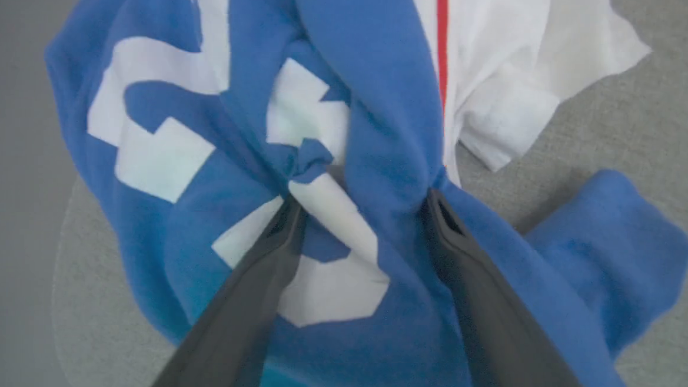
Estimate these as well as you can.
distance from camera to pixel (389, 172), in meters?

That's 0.096 meters.

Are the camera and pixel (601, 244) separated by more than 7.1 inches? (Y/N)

N

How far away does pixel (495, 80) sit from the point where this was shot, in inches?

I'd estimate 4.3 inches.

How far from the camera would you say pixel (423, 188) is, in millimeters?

It's about 100 millimeters away.

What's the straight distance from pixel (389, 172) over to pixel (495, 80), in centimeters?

Looks like 6.0 centimeters.

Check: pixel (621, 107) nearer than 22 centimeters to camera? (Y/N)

Y

